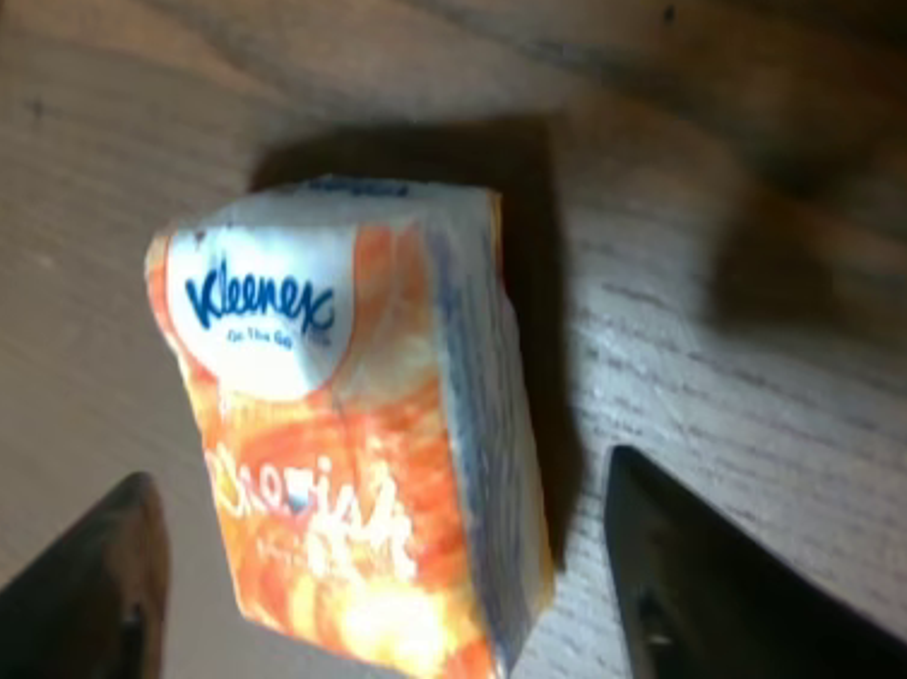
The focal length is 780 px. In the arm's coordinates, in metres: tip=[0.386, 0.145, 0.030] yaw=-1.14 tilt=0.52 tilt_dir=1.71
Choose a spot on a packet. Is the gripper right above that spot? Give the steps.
Packet: at (335, 319)
Going straight down, the gripper lands at: (403, 482)
Gap right in the image ≈ -0.010 m
Gap up in the image ≈ 0.022 m
Image right, in the arm's axes = (cos(yaw), sin(yaw)) = (cos(-1.14), sin(-1.14)) = (0.418, -0.909)
Image up, in the arm's axes = (-sin(yaw), cos(yaw)) = (0.909, 0.418)
Move = gap right × image right + gap up × image up = -0.010 × (0.418, -0.909) + 0.022 × (0.909, 0.418) = (0.016, 0.018) m
Target = tip + move = (0.386, 0.145) + (0.016, 0.018) = (0.402, 0.163) m
Distance to move = √(0.016² + 0.018²) = 0.024 m
Lined up (within 0.02 m)? 0.024 ≥ 0.02, so no
